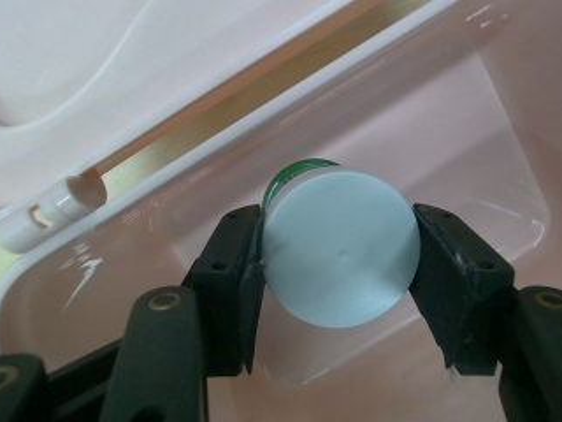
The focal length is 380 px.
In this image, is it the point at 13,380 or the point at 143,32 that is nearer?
the point at 13,380

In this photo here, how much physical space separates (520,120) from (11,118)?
233mm

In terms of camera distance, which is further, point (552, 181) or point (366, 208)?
point (552, 181)

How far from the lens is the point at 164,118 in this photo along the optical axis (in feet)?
0.295

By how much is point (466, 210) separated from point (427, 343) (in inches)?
3.23

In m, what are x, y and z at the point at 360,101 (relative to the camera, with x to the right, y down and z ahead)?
(0.044, -0.060, 0.206)

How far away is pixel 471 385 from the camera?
0.576ft

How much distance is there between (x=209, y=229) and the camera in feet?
0.715

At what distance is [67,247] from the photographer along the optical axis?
0.092 meters

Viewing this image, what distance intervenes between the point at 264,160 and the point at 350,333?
0.120 metres

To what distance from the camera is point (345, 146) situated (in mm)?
212

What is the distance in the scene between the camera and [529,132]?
20.5 centimetres

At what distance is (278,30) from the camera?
0.330 ft

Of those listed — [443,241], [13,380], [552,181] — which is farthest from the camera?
[552,181]

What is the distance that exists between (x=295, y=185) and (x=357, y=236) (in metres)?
0.020

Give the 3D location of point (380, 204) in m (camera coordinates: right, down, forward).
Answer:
(0.024, -0.001, 0.093)

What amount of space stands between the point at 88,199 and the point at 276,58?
0.179 feet

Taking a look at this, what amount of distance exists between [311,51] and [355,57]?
0.126m

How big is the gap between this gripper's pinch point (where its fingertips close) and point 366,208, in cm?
2.2

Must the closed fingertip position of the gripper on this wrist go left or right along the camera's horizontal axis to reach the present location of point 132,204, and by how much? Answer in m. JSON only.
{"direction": "left", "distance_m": 0.050}

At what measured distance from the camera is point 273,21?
10.1 centimetres

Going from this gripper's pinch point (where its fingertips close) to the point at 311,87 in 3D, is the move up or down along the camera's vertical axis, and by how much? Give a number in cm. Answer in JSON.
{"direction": "up", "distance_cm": 3.5}

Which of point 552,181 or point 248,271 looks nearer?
point 248,271

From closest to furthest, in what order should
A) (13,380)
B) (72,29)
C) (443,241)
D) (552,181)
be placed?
(13,380)
(443,241)
(72,29)
(552,181)

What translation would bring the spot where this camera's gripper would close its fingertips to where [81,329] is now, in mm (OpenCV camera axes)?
(-79, 30, 11)

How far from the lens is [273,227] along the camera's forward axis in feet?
0.304

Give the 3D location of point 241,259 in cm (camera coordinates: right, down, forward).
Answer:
(-0.8, 1.0, 8.0)
